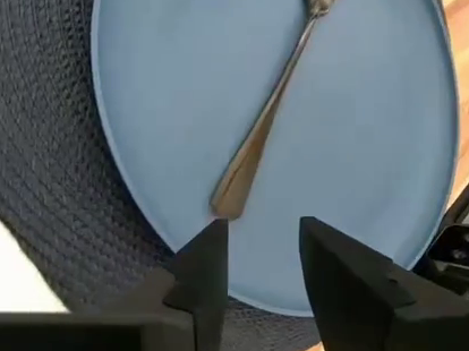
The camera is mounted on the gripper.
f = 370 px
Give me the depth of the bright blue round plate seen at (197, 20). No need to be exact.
around 195 millimetres

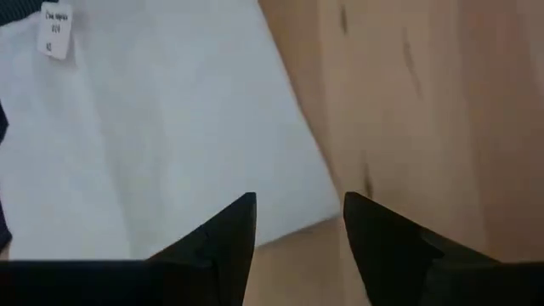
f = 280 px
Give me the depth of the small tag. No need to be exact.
around 205 millimetres

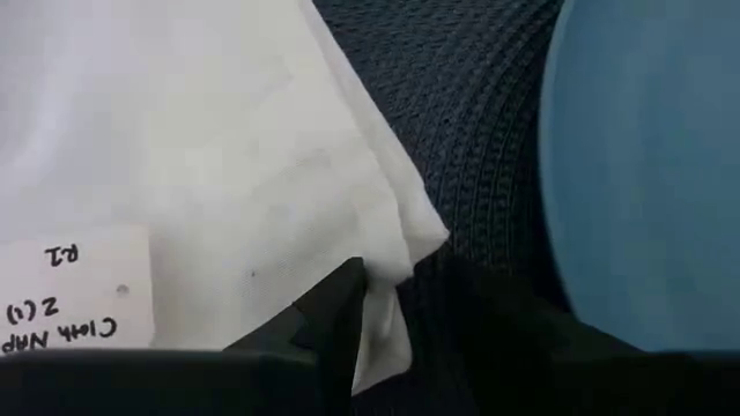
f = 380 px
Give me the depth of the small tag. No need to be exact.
around 102 millimetres

